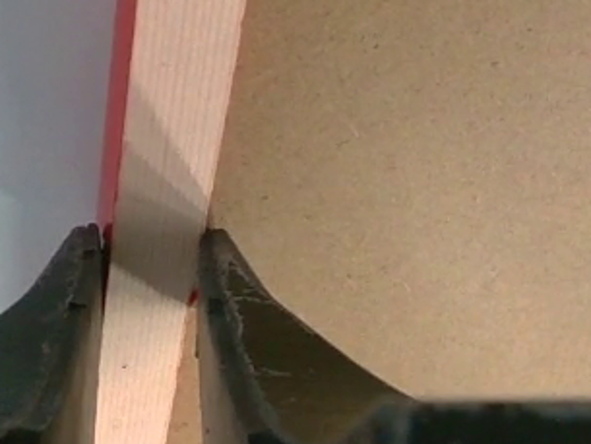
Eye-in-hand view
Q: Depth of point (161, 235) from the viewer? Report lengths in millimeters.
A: Around 137 millimeters.
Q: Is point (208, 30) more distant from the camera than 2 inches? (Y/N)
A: Y.
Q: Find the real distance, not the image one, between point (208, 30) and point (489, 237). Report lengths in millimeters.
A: Around 88 millimeters.
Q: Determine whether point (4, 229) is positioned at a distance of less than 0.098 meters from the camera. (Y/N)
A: N.
